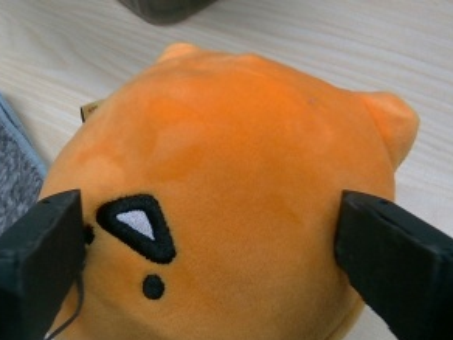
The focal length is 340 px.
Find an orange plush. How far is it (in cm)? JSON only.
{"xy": [211, 160], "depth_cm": 8.3}
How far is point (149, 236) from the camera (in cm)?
8.4
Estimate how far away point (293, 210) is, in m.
0.085
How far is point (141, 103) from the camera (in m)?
0.090
